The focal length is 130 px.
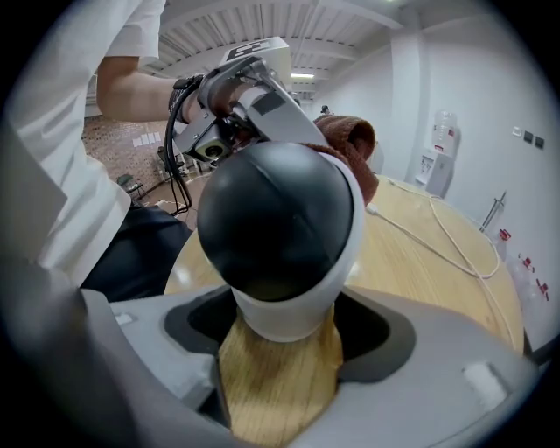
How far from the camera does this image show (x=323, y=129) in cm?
7.4

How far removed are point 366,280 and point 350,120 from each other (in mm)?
129

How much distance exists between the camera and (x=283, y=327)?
3.10 inches

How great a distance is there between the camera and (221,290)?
84mm

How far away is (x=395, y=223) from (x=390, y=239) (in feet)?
0.13

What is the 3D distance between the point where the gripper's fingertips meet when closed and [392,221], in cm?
19.0

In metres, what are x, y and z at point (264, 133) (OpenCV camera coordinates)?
(-0.011, -0.055, 0.077)

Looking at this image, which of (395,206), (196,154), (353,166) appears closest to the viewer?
(353,166)

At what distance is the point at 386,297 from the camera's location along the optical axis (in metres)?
0.06

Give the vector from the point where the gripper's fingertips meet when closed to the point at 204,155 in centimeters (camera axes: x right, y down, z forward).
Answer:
(-7.2, -11.7, 0.9)

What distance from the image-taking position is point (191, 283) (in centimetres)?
12.3

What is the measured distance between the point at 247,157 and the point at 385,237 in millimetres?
182

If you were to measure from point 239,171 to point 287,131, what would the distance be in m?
0.05

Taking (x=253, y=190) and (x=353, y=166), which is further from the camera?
(x=353, y=166)

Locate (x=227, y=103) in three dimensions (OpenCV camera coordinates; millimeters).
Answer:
(-49, -103, 91)

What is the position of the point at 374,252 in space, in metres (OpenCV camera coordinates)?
(0.105, 0.038, 0.130)

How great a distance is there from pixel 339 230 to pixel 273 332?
0.305 feet

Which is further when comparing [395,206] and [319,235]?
[395,206]

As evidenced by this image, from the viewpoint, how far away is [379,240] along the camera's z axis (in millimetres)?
143

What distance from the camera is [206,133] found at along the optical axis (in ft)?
0.33

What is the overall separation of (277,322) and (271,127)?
128 mm

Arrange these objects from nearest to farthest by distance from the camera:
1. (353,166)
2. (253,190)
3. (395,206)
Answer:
1. (253,190)
2. (353,166)
3. (395,206)

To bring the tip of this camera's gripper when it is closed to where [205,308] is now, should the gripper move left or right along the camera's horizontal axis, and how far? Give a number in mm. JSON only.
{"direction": "left", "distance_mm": 39}

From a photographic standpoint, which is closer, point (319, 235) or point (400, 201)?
point (319, 235)

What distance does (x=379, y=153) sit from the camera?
1.73 m

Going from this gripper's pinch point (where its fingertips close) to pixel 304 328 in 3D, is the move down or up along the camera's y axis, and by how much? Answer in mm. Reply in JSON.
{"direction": "down", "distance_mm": 31}

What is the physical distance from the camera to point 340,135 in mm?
64
